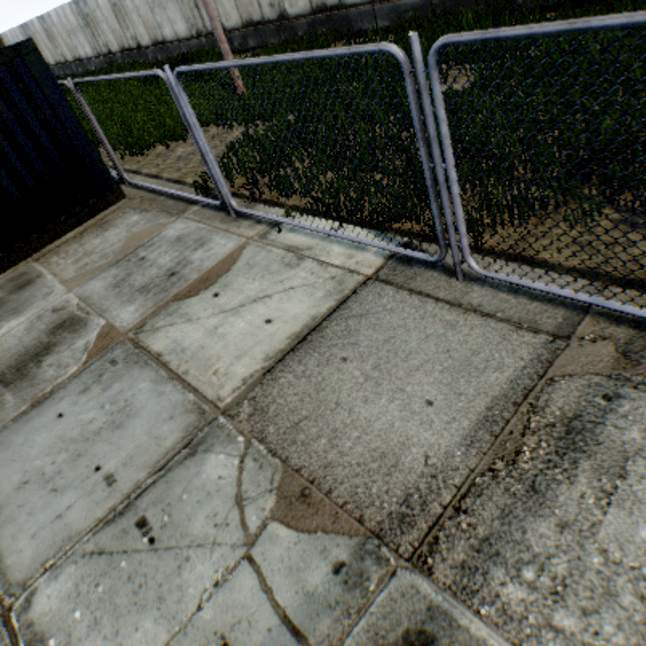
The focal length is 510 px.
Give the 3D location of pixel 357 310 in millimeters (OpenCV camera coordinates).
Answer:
(313, -137, 4943)

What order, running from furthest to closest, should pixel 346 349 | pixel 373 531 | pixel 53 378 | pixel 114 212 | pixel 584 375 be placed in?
pixel 114 212 → pixel 53 378 → pixel 346 349 → pixel 584 375 → pixel 373 531

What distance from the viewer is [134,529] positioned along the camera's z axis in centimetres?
386

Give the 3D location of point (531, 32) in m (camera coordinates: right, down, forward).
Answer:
(1.21, -1.70, 2.92)

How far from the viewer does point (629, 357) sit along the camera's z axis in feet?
12.3

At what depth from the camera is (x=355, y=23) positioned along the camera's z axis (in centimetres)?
1390

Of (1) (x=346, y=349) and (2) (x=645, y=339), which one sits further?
(1) (x=346, y=349)

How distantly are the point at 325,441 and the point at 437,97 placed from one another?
266 centimetres

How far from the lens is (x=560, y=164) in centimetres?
582

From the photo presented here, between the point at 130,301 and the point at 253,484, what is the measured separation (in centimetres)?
349

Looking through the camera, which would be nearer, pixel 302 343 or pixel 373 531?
pixel 373 531

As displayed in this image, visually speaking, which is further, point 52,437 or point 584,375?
point 52,437

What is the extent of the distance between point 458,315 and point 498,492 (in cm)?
162

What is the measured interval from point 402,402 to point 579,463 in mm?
1200

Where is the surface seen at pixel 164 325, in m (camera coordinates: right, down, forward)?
(-1.80, 0.01, 5.74)

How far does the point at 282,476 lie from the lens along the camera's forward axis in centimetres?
383

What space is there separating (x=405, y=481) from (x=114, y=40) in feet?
92.2

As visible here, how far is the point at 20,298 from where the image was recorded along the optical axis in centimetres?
745

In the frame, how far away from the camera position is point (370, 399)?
4116mm

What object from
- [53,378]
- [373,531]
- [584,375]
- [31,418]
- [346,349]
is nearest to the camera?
[373,531]

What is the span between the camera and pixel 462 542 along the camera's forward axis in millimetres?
3161

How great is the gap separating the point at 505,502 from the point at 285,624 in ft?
4.77

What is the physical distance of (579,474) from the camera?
3.25 metres
